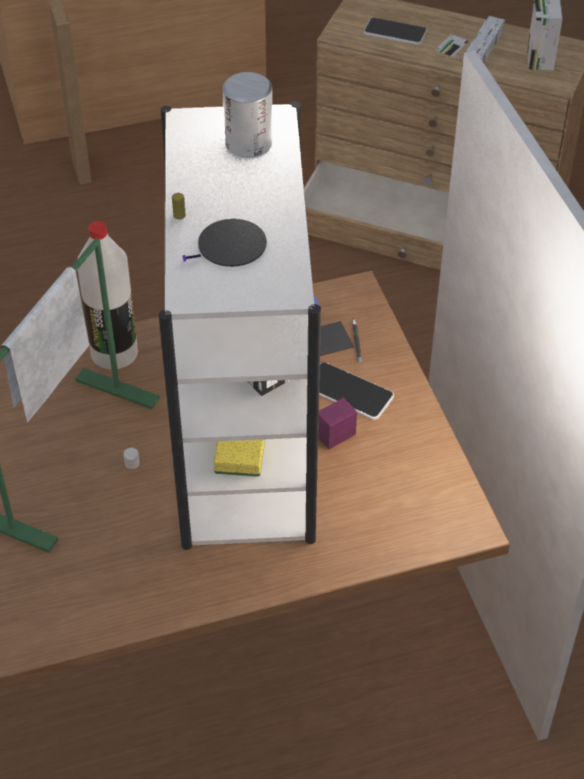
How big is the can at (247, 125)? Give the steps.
Physical span ≈ 12.6 cm
Opposite edges: (247, 72), (248, 156)
Span in pixels = sqrt((248 - 247)^2 + (156 - 72)^2) = 84 px
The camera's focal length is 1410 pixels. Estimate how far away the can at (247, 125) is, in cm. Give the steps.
Distance from the camera = focal length * physical span / span in pixels = 1410 * 12.6 / 84 = 211.5 cm
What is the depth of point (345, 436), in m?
2.48
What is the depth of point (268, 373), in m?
2.04
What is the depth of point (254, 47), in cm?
422.9
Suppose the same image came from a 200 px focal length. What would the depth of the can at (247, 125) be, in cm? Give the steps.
Distance from the camera = focal length * physical span / span in pixels = 200 * 12.6 / 84 = 30.0 cm
